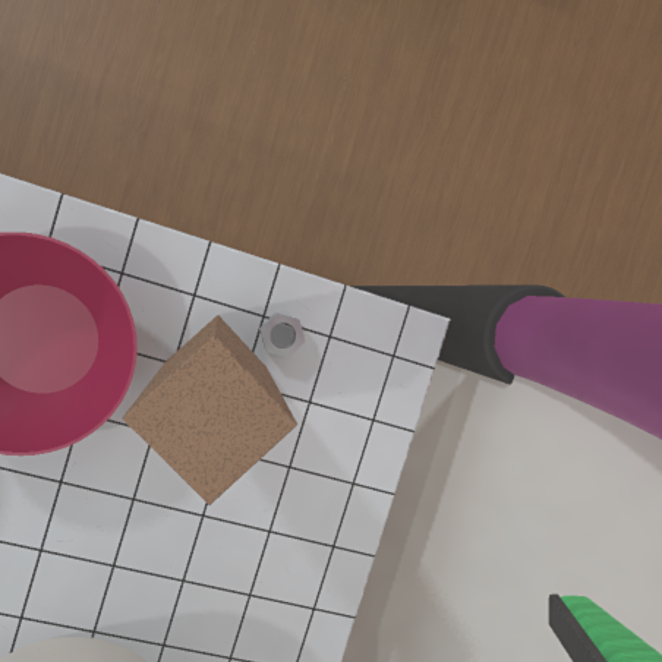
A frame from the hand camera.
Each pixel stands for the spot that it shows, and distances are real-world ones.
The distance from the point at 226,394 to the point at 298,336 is 21.5 cm.
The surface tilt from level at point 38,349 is 0°.
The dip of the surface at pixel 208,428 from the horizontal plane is 0°.
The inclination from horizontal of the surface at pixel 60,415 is 52°.
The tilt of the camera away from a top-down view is 10°.
